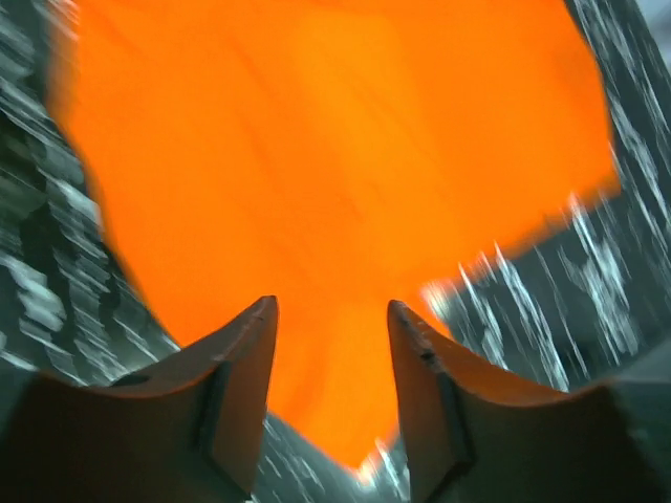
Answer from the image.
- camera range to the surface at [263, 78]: 40 cm
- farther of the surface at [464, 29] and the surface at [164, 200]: The surface at [464, 29]
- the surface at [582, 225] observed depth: 49 cm
